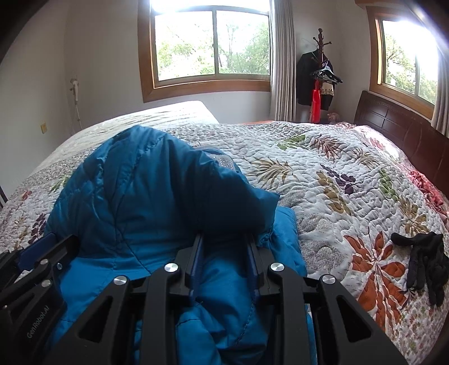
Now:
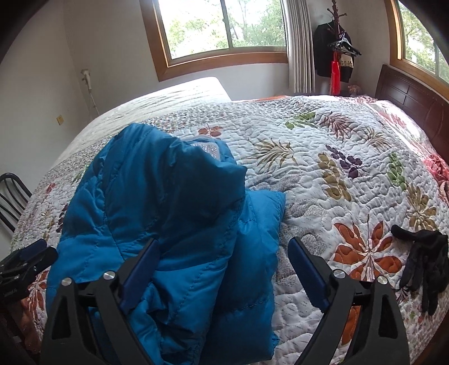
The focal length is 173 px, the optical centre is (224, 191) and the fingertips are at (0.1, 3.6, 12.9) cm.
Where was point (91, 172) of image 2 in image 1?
[83, 176]
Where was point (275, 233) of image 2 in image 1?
[298, 247]
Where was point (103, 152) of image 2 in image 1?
[99, 153]
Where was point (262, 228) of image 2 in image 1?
[285, 242]
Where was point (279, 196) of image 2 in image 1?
[290, 211]
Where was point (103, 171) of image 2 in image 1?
[103, 175]
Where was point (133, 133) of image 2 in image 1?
[142, 134]
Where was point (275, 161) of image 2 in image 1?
[277, 177]
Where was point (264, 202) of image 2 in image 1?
[279, 217]
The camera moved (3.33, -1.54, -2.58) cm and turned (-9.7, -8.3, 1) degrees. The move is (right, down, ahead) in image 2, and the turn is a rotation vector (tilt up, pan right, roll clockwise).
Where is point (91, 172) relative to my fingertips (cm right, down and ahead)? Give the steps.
In image 1: (83, 176)
Lens distortion: too large to triangulate
Depth by eye ≈ 15.6 cm
Right of the camera ≈ -15.6 cm
Down from the camera ≈ -2.3 cm
From the fingertips = (right, down, depth) − fingertips = (-15.6, -2.3, 15.6) − (0.1, 3.6, 12.9) = (-15.7, -5.9, 2.7) cm
Between the fingers? no
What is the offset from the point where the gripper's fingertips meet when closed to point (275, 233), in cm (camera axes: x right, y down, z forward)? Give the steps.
In image 1: (298, 247)
Lens distortion: too large to triangulate
Depth by eye ≈ 14.4 cm
Right of the camera ≈ 4.5 cm
Down from the camera ≈ 3.7 cm
From the fingertips = (right, down, depth) − fingertips = (4.5, 3.7, 14.4) − (0.1, 3.6, 12.9) = (4.4, 0.1, 1.5) cm
Between the fingers? maybe
